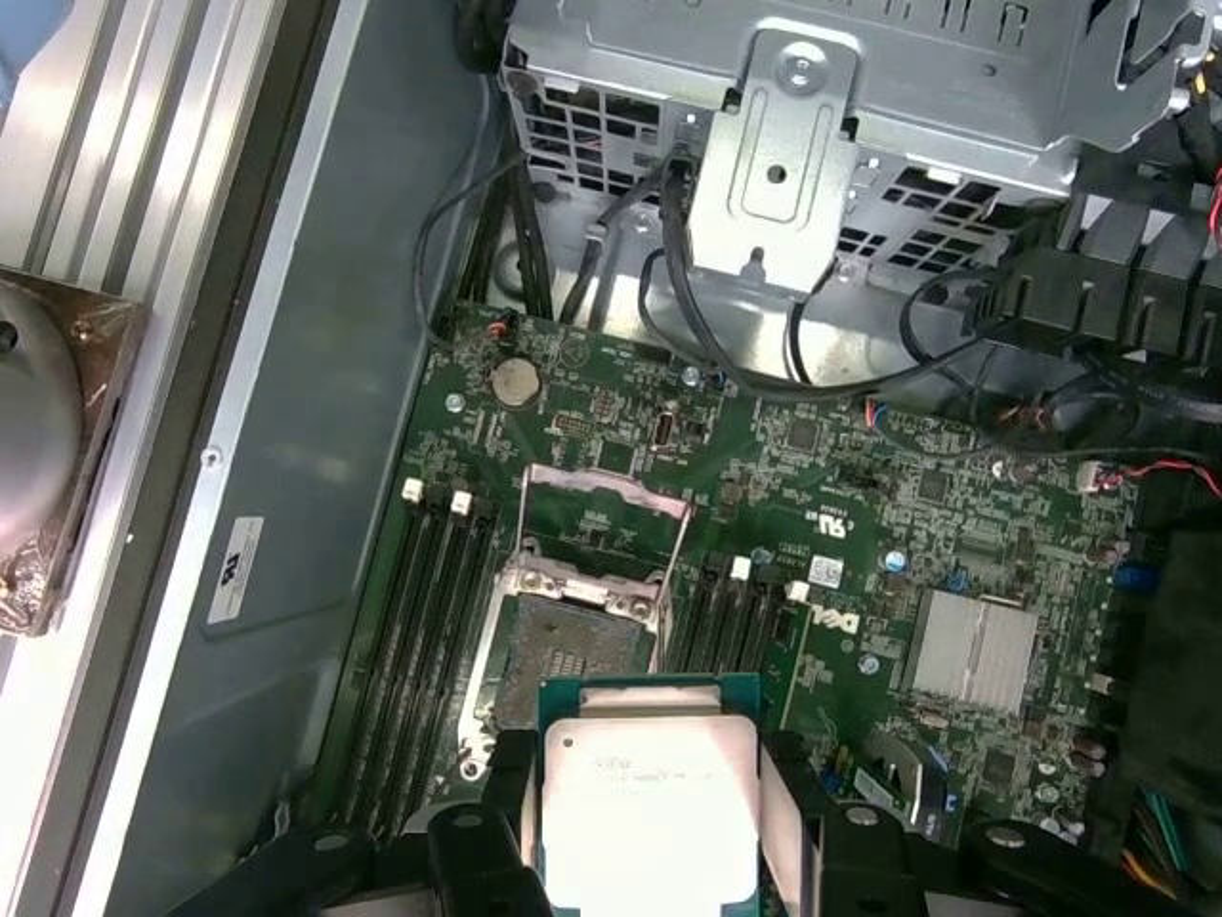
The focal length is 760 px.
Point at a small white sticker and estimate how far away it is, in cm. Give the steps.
Location: (233, 554)
Opposite edges: (220, 623), (249, 516)
Apparent span = √((249 − 220)² + (623 − 516)²) = 111 px
True span ≈ 3.1 cm
Distance from the camera = focal length × true span ÷ apparent span = 760 × 3.1 ÷ 111 = 21.2 cm
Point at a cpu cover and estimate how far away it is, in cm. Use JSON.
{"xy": [610, 486], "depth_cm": 31.9}
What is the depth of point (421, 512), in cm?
31.5
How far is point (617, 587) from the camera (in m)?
0.308
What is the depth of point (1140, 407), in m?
0.310
